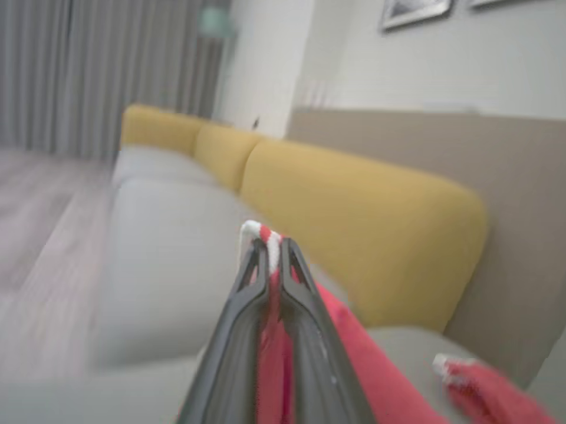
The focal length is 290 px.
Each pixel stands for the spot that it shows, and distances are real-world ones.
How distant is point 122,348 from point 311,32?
1.830 metres

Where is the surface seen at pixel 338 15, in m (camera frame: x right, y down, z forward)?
(0.329, -1.167, 1.740)

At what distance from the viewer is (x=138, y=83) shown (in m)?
2.959

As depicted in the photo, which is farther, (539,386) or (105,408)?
(539,386)

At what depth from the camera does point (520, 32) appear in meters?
1.013

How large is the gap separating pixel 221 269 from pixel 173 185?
76.4cm

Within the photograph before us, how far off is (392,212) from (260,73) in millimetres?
1937

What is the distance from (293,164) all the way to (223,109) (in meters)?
2.161

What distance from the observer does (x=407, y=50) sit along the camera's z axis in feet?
4.674

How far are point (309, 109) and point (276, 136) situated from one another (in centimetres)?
34.9

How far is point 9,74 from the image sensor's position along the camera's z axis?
2.451m

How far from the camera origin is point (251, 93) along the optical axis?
237.4 centimetres

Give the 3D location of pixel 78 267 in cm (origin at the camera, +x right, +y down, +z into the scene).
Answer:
(-81.3, 22.0, 108.8)

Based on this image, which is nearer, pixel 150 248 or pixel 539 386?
pixel 150 248

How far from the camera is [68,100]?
2.721m

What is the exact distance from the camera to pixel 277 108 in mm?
1950

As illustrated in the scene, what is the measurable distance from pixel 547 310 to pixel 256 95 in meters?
2.149

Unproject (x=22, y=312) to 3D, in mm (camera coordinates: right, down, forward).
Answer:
(-784, 304, 798)

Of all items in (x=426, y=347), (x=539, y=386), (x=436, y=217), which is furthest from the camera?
(x=539, y=386)

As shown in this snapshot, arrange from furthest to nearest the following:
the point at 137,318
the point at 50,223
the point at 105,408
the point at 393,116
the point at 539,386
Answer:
the point at 50,223 > the point at 393,116 > the point at 539,386 > the point at 137,318 > the point at 105,408

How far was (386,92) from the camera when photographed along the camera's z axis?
4.948 ft

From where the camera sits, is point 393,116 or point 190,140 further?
point 190,140

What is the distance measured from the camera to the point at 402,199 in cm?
71.1
